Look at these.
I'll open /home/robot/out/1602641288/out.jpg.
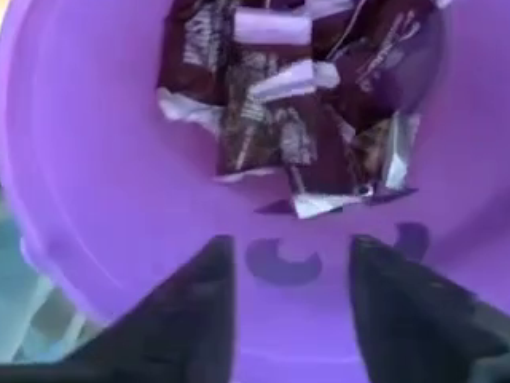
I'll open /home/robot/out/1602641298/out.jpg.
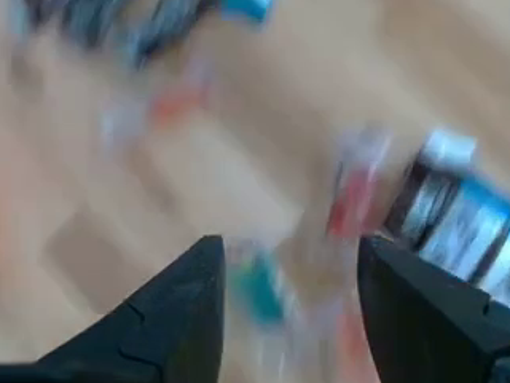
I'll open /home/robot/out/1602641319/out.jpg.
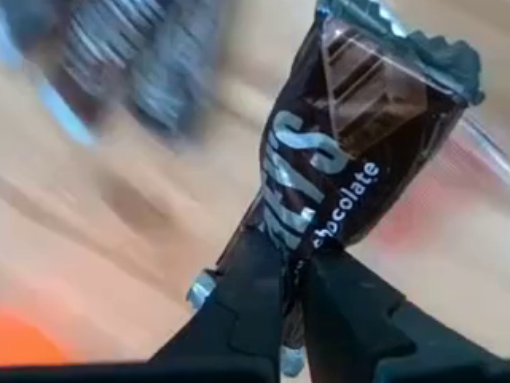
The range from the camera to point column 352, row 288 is 8.0 centimeters.
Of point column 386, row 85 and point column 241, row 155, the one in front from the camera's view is point column 386, row 85.
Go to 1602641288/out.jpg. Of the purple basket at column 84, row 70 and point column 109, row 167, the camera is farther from point column 109, row 167.
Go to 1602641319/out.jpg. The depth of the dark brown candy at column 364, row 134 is 9.1 centimeters.
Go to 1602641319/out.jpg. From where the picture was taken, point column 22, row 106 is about 21.0 centimeters away.
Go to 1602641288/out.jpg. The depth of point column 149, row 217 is 17.5 centimeters.
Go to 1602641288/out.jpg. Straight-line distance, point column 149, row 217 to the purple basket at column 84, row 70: 5.6 centimeters.
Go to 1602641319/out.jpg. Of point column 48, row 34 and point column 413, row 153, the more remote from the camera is point column 48, row 34.
